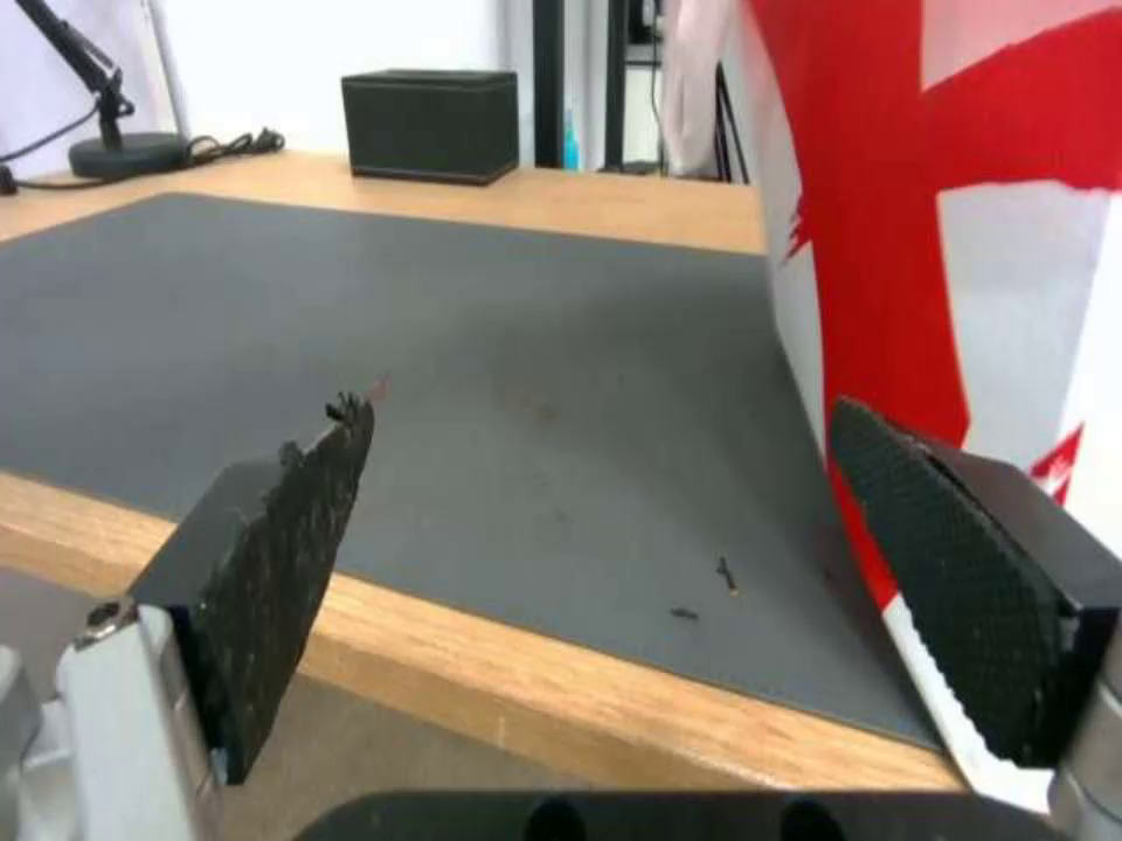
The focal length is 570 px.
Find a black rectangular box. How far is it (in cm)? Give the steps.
Location: (418, 124)
Edge pixels: (347, 127), (517, 127)
Apparent size = 517 - 347 = 170 px
Physical size ≈ 22.4 cm
Distance = focal length · physical size / apparent size = 570 · 22.4 / 170 = 75.1 cm
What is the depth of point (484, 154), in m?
0.71
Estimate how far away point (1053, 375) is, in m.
0.15
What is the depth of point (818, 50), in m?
0.20
